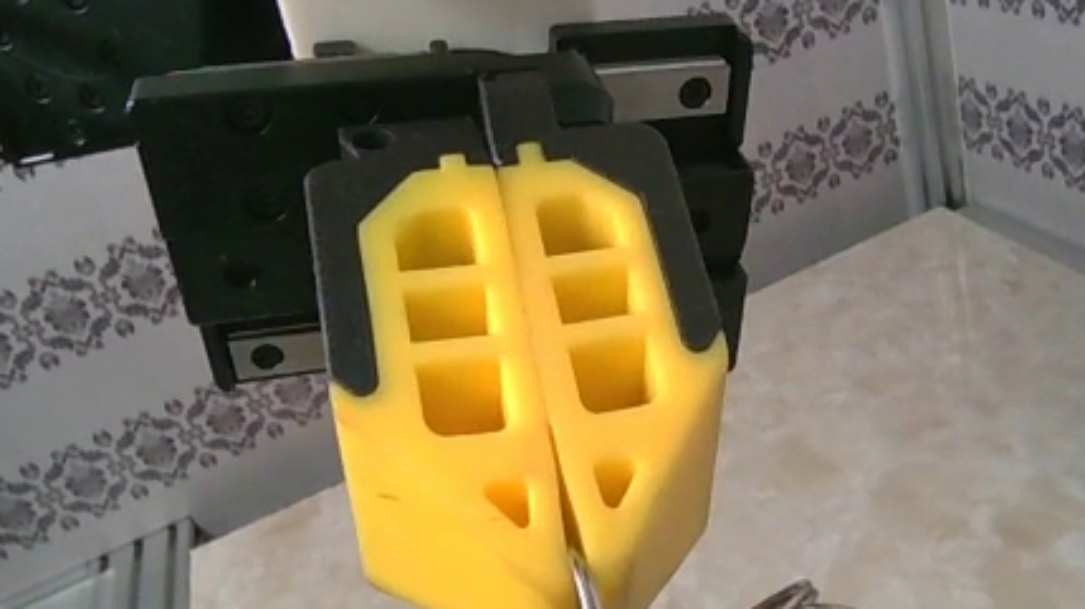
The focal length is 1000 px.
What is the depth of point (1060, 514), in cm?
56.4
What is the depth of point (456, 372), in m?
0.123
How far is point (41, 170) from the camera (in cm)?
68.9
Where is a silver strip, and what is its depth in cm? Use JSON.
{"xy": [648, 92], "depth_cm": 17.8}
